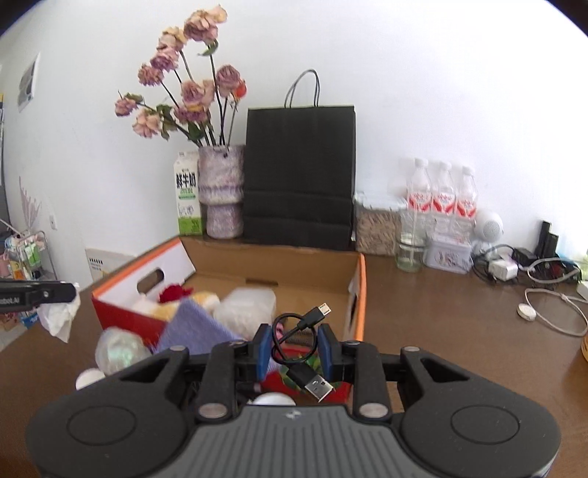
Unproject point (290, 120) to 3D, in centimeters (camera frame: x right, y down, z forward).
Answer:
(-1.0, -31.8, 54.3)

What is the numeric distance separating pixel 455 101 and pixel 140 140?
0.968 m

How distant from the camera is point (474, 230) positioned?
56.4cm

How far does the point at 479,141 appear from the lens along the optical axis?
51.2 cm

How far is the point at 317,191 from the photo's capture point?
0.576 metres

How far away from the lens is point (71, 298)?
0.161 meters

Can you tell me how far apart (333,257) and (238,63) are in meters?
0.611

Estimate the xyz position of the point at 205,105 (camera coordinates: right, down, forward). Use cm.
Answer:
(-19.4, -34.3, 49.3)

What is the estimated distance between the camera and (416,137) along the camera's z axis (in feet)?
1.839

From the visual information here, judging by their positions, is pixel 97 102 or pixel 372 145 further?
pixel 97 102

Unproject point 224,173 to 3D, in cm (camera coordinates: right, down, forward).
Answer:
(-17.0, -22.0, 61.6)

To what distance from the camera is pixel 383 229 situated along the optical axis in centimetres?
57.2

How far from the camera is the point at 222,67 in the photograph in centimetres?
45.4

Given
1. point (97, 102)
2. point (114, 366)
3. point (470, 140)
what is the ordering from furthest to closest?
point (97, 102) > point (470, 140) > point (114, 366)

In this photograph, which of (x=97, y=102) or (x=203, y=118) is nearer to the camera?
(x=203, y=118)

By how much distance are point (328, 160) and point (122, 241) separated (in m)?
0.894

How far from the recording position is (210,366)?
7.7 cm

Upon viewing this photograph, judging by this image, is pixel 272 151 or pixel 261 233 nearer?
pixel 272 151

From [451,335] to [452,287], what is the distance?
0.523ft

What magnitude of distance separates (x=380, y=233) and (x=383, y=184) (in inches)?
5.74

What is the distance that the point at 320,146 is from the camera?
1.767 ft

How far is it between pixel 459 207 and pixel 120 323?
0.690 metres

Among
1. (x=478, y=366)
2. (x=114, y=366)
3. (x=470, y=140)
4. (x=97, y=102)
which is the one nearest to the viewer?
(x=114, y=366)
